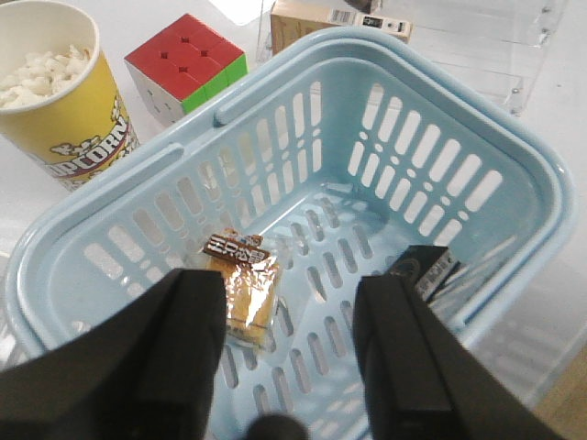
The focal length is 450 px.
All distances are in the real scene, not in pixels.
From point (x=557, y=133) to point (x=460, y=194) it is 25.2 cm.
From point (x=136, y=176) to point (x=396, y=328) it is 23.9 cm.
From point (x=317, y=330) to point (x=182, y=33) it is 33.2 cm.
Of point (x=136, y=176) and point (x=460, y=194), the lower depth value goes to point (x=136, y=176).
